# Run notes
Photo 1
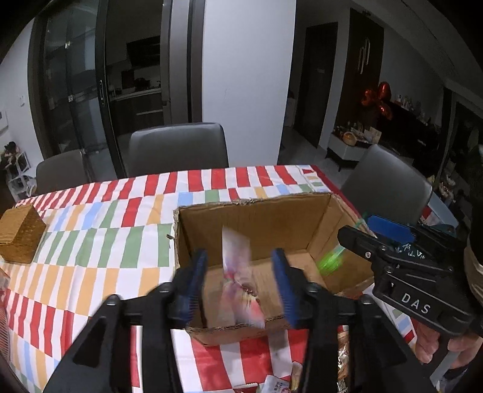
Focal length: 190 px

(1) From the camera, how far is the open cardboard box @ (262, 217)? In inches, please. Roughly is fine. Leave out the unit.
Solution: 10
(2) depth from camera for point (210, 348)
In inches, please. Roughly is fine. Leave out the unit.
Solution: 8
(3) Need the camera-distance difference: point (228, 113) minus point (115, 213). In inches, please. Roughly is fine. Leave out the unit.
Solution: 30
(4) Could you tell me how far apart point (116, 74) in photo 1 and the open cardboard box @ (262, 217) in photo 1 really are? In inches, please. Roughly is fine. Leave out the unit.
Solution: 153
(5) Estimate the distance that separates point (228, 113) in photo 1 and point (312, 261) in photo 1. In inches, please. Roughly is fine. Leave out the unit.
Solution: 45
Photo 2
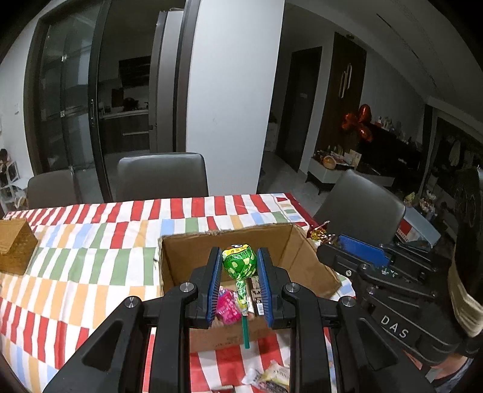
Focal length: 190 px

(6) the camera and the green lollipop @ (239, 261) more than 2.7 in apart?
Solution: Yes.
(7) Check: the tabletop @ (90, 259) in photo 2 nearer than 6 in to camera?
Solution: No.
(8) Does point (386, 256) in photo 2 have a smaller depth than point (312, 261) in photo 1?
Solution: Yes.
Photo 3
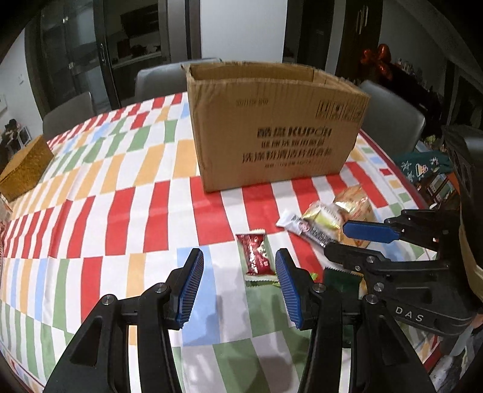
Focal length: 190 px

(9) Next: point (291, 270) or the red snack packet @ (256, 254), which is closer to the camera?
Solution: point (291, 270)
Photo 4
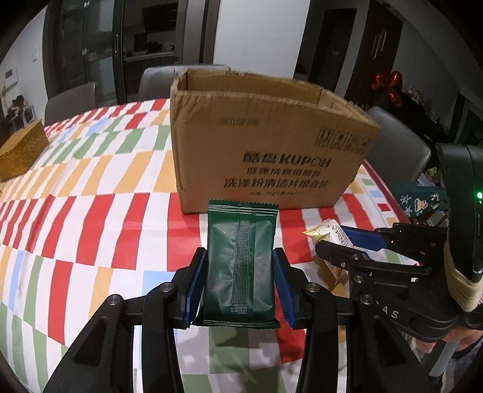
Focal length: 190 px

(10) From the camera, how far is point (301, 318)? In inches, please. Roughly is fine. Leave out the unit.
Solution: 2
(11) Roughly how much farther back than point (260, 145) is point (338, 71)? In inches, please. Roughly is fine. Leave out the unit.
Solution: 67
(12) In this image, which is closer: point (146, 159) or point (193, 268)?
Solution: point (193, 268)
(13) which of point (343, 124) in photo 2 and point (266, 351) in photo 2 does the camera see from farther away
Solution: point (343, 124) in photo 2
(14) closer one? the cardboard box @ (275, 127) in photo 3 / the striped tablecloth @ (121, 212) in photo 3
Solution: cardboard box
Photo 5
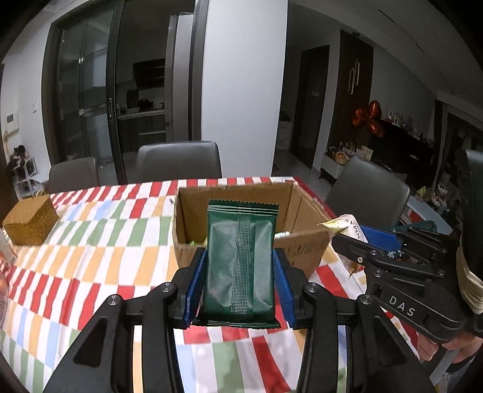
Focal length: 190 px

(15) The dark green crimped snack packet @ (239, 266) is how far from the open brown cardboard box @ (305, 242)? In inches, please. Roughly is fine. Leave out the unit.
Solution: 6
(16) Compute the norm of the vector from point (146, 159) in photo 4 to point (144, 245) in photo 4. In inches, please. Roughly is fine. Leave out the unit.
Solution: 7
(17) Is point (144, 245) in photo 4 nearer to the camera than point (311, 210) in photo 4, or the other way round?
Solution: point (144, 245) in photo 4
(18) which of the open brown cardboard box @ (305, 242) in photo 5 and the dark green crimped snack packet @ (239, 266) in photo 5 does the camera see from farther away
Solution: open brown cardboard box
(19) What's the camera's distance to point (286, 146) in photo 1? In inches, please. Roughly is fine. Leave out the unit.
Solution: 101
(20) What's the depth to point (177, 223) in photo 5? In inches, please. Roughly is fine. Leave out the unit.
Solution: 10
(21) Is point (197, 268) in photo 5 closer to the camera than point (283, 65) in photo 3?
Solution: Yes.
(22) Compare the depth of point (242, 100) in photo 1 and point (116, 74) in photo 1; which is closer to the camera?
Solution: point (242, 100) in photo 1
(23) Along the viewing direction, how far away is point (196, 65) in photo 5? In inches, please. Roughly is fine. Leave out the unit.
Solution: 39
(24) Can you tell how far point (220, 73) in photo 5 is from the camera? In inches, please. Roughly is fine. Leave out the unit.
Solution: 42
